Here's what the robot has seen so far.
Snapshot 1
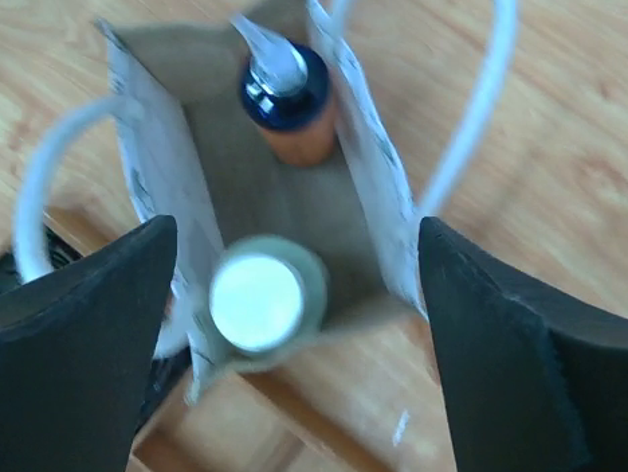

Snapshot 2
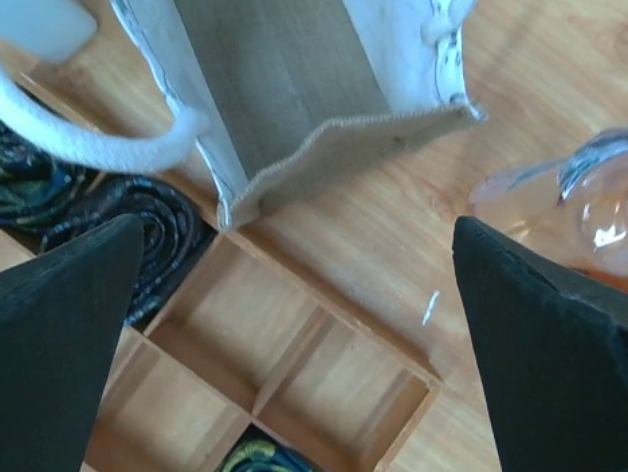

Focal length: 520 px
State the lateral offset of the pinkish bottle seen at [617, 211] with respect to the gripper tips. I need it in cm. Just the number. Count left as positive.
-12.9
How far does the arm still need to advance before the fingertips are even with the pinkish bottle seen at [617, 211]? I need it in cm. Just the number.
3.9
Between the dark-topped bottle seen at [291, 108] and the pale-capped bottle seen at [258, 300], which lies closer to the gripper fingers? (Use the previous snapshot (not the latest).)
pale-capped bottle
